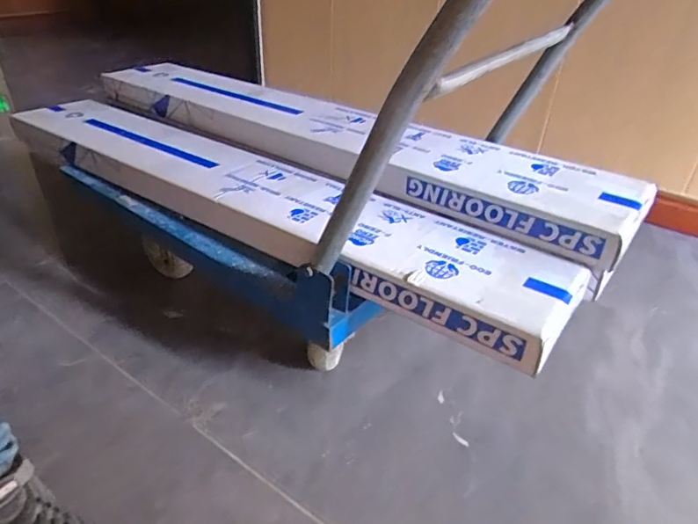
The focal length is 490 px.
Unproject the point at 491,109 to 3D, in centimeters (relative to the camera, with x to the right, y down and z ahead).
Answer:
(25.0, -26.7, 86.6)

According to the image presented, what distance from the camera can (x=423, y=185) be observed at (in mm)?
767

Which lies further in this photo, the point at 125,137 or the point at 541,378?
the point at 125,137

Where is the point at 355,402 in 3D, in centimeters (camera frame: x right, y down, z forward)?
(1.1, 23.4, 82.5)

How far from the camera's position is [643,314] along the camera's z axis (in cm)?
101.3

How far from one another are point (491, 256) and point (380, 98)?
101.8 centimetres

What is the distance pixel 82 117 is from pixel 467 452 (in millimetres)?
1048

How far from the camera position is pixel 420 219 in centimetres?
74.5

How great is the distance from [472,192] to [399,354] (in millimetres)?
338

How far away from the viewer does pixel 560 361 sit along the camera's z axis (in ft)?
3.002

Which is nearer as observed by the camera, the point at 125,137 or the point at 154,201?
the point at 154,201

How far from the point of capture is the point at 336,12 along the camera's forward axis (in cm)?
158.0

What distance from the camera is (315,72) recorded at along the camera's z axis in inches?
66.66

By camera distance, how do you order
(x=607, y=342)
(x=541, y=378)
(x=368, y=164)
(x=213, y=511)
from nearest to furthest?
(x=368, y=164) → (x=213, y=511) → (x=541, y=378) → (x=607, y=342)

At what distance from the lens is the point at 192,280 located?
100.7 cm

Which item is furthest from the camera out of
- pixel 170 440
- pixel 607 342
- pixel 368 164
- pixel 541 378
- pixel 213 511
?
pixel 607 342

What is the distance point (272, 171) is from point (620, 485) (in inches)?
28.66

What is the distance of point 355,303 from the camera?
26.80 inches

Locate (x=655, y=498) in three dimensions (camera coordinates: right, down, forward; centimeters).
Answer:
(41.4, 32.0, 66.9)

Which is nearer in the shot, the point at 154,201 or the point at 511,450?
the point at 511,450

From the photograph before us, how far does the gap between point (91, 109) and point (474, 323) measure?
1.002 meters

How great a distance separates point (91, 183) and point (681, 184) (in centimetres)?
144.1

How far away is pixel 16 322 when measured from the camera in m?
0.923
